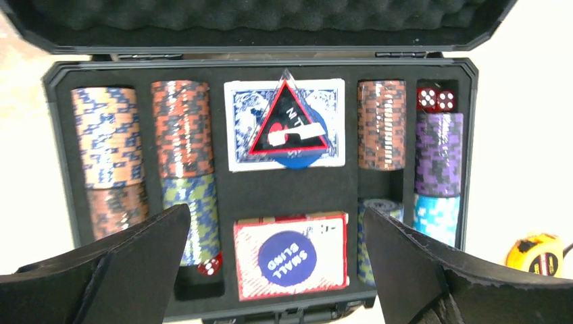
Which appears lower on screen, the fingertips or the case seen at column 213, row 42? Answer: The fingertips are lower in the picture.
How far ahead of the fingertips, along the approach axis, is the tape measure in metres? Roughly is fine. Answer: The forward offset of the tape measure from the gripper's fingertips along the tool axis is 0.06 m.
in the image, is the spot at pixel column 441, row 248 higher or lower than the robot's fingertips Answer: The spot at pixel column 441, row 248 is lower in the image.
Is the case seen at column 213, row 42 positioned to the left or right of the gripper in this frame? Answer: From the hand's current position, the case is to the left.
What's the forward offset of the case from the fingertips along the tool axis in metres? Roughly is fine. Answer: Depth-wise, along the approach, the case lies in front of the fingers by 0.12 m.
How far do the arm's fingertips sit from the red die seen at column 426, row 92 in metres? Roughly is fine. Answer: From the end effector fingertips to the red die seen at column 426, row 92 it is 0.18 m.
